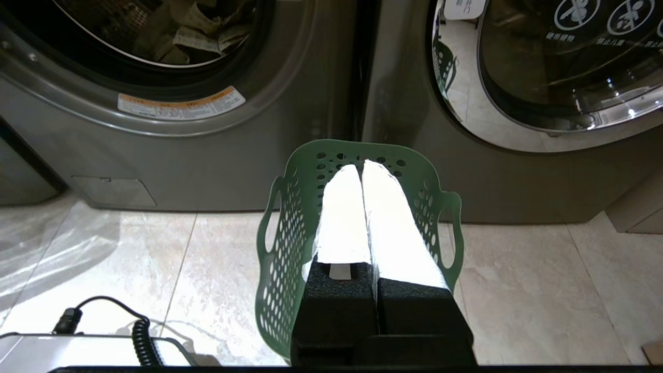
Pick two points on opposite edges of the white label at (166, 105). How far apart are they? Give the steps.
True span ≈ 24.5 cm
Opposite edges: (119, 109), (245, 100)
Span in the image = √((245 − 119)² + (109 − 100)²) = 126 px
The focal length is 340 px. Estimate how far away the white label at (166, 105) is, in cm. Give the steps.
Distance from the camera = focal length × true span / span in the image = 340 × 24.5 / 126 = 66.1 cm
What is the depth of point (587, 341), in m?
0.736
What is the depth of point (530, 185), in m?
0.751
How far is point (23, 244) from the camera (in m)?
0.817
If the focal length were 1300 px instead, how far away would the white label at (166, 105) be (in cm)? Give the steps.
Distance from the camera = focal length × true span / span in the image = 1300 × 24.5 / 126 = 252.8 cm
